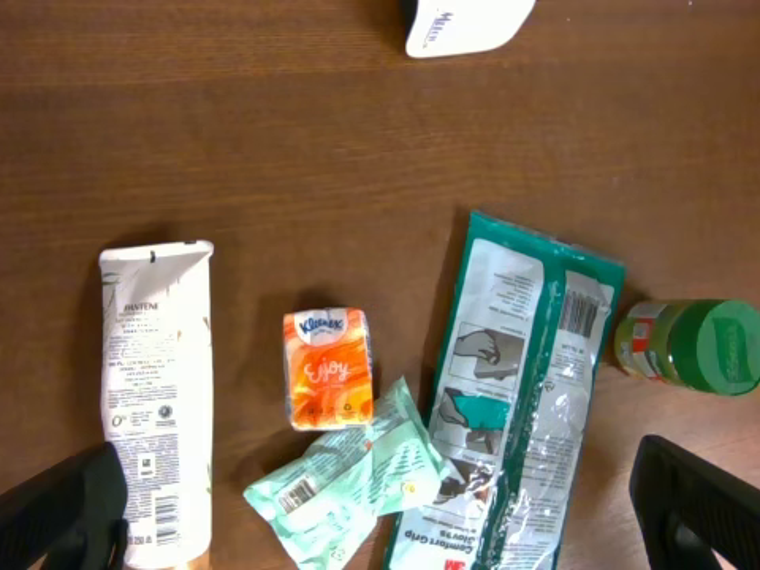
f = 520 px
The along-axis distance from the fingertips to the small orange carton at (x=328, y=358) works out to twenty-one centimetres.
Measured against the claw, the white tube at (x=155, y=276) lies left.
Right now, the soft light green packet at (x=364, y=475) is twenty-five centimetres from the gripper tips.
